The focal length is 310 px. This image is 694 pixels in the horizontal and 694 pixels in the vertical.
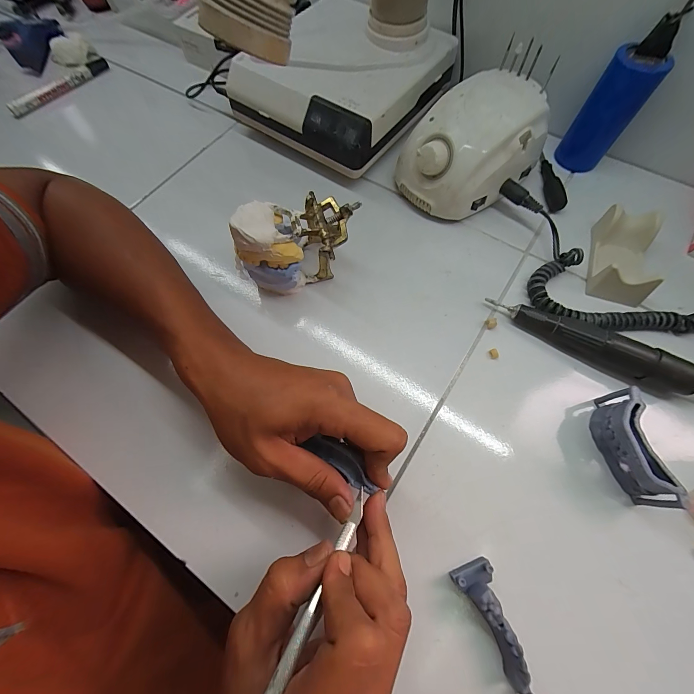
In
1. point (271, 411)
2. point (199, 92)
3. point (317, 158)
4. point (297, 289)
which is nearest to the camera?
point (271, 411)

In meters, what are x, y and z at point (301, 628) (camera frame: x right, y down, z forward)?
(-0.023, 0.141, 0.157)

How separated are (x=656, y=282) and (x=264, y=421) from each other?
353mm

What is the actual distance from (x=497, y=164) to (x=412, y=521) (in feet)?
1.07

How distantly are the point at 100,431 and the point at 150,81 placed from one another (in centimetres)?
46.4

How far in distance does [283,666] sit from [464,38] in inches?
22.11

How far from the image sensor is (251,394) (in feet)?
0.65

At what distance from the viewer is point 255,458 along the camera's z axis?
193 millimetres

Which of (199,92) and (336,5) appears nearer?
(336,5)

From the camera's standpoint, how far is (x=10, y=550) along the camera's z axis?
184mm

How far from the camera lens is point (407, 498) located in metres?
0.24

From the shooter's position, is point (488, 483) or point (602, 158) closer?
point (488, 483)

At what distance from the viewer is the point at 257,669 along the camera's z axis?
0.518 ft

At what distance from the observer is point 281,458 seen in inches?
7.77

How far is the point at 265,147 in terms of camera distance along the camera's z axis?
38.9 cm

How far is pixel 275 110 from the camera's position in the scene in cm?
33.7

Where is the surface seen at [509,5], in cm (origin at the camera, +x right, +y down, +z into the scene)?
(18.8, -39.5, 36.3)

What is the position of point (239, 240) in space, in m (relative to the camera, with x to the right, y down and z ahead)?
(-0.087, -0.087, 0.254)

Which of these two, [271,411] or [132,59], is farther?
[132,59]

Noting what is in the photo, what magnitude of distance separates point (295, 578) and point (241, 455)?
2.96 inches

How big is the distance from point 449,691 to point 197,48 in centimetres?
68.3

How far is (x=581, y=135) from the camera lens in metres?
0.35

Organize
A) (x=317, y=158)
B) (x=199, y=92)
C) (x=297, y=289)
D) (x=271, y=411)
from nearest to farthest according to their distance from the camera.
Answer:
(x=271, y=411)
(x=297, y=289)
(x=317, y=158)
(x=199, y=92)
